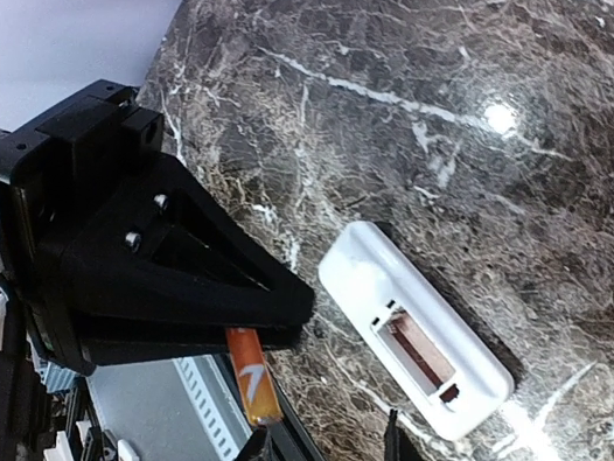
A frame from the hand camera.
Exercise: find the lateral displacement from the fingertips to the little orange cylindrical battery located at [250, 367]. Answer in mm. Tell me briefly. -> About 23 mm to the left, I think.
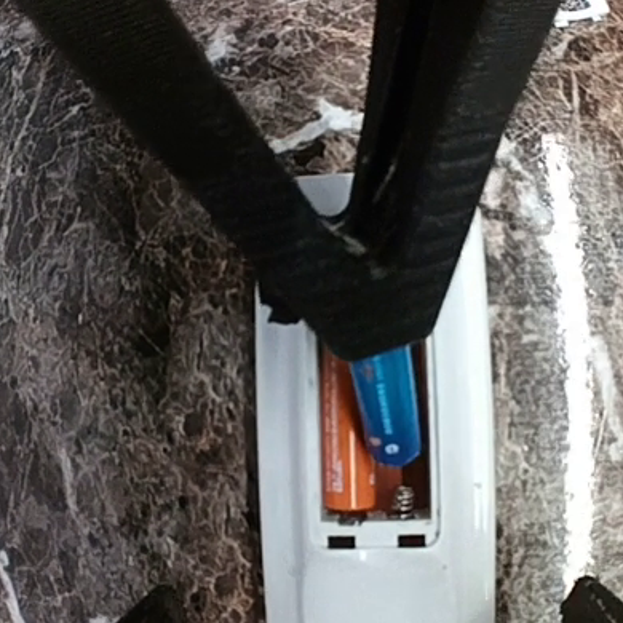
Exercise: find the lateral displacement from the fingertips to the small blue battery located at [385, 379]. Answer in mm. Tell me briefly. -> About 1 mm to the right, I think.
